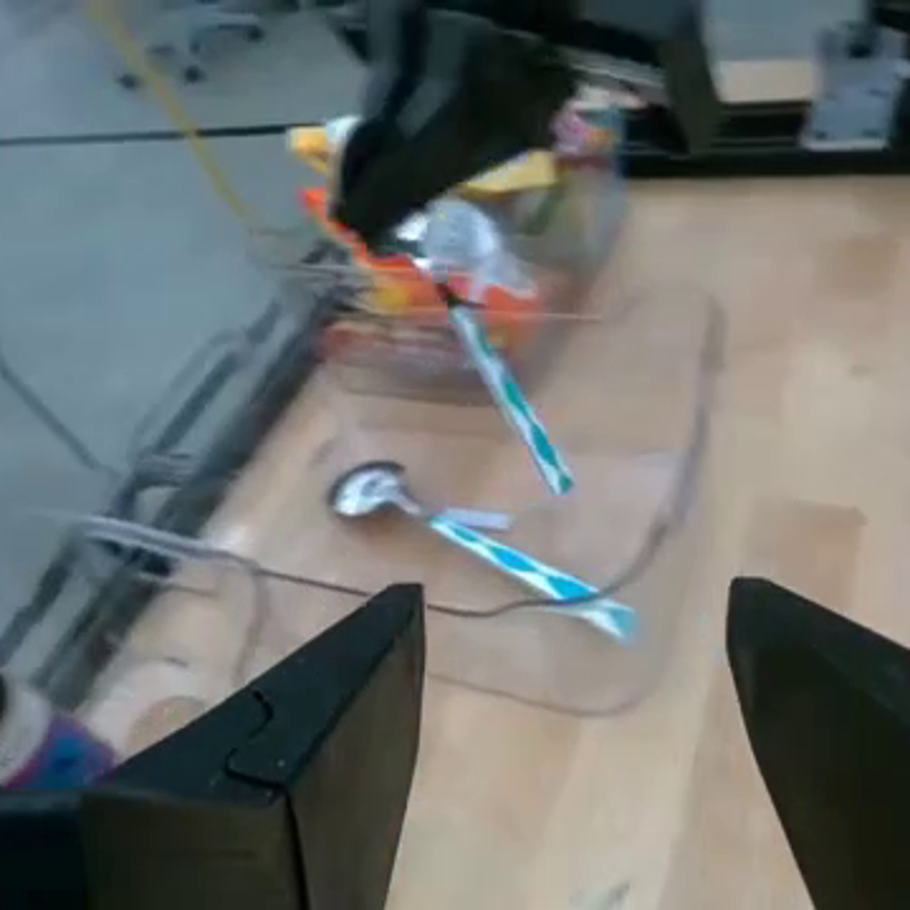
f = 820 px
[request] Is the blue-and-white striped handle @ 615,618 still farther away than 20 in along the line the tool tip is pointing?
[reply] no
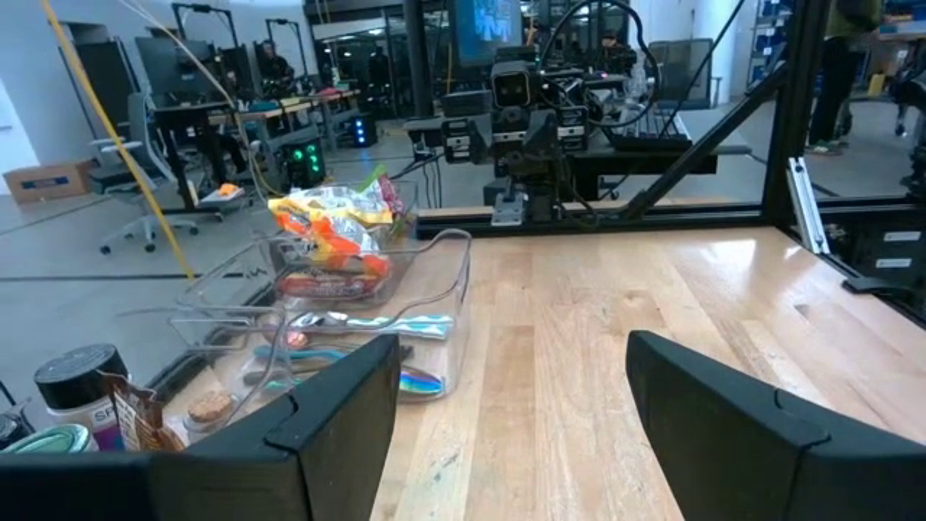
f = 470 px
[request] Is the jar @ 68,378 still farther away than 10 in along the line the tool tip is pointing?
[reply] no
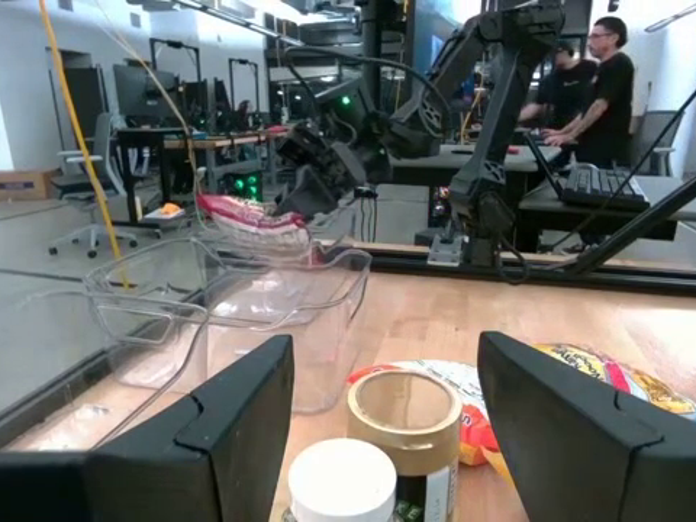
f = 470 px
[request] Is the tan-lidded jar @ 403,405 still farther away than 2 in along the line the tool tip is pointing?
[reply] yes
